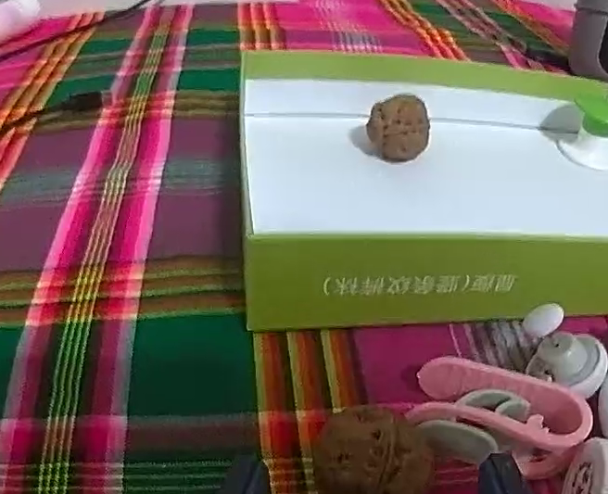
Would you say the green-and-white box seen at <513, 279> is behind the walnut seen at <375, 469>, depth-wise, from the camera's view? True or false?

True.

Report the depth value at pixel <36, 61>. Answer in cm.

34.0

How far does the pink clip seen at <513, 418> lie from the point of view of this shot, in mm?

139

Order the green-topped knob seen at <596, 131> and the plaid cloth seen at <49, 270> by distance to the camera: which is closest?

plaid cloth

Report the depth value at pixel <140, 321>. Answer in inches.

6.8

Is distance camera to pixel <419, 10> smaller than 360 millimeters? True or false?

False.

